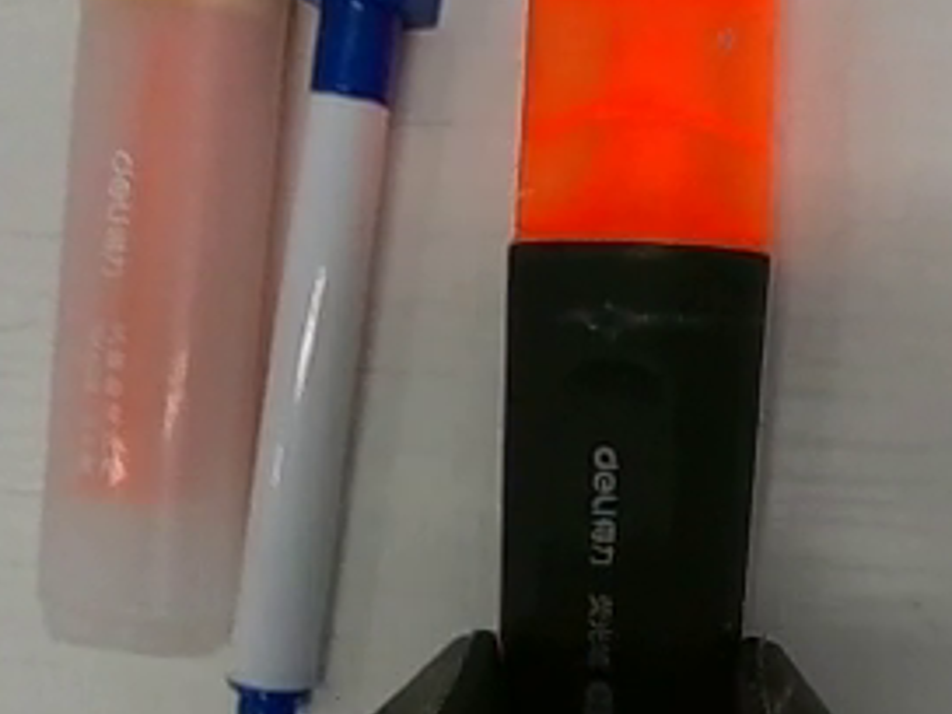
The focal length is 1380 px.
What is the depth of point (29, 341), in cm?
16.8
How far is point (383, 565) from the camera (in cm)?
15.9
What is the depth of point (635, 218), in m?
0.13
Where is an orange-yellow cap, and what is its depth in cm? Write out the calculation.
Pixel: (649, 117)
Opposite edges: (525, 80), (773, 86)
Apparent span = sqrt((773 - 525)^2 + (86 - 80)^2) = 248 px
Real span ≈ 2.5 cm
Depth = focal length * real span / apparent span = 1380 * 2.5 / 248 = 13.9 cm
